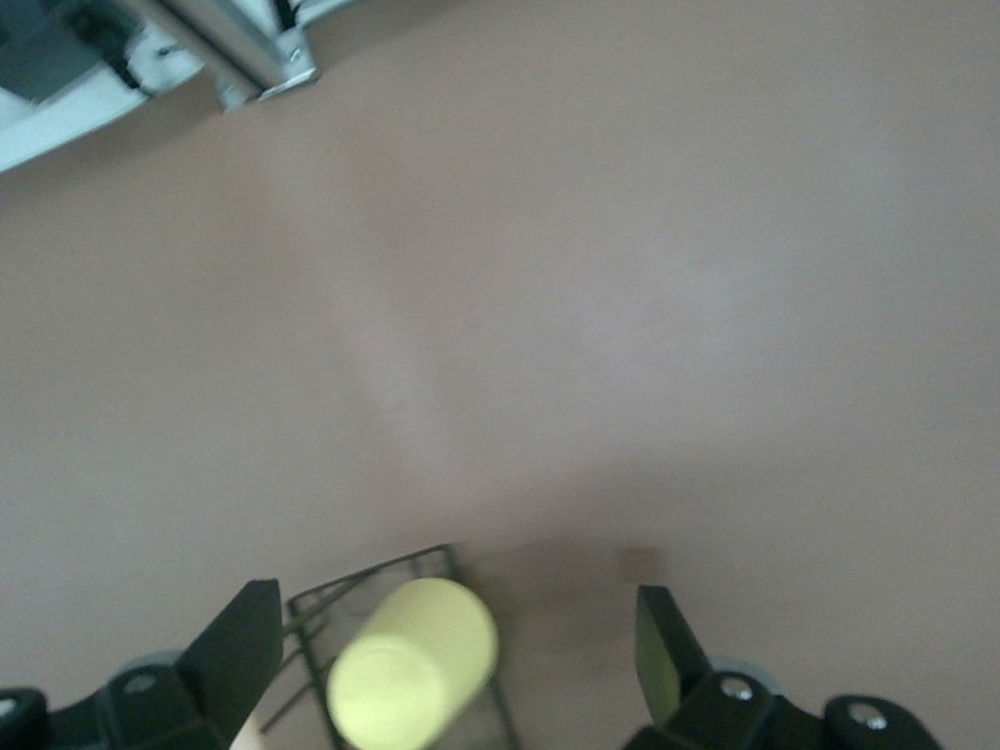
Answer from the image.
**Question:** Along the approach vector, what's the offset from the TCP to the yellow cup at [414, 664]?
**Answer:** 10.8cm.

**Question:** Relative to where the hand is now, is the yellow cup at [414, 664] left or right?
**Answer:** Easy: left.

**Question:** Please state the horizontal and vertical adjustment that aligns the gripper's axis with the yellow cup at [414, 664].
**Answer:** Shift 3.0cm left and 8.8cm down.

